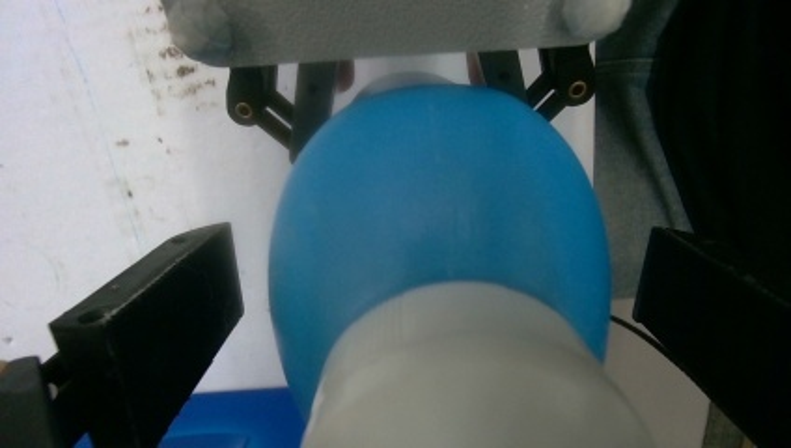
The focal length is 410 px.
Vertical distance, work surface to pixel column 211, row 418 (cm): 2.7
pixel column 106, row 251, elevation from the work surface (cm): 0.0
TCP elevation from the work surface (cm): 14.3
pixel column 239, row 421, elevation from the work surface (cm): 3.2
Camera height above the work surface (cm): 25.0
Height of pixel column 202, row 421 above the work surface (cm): 3.0
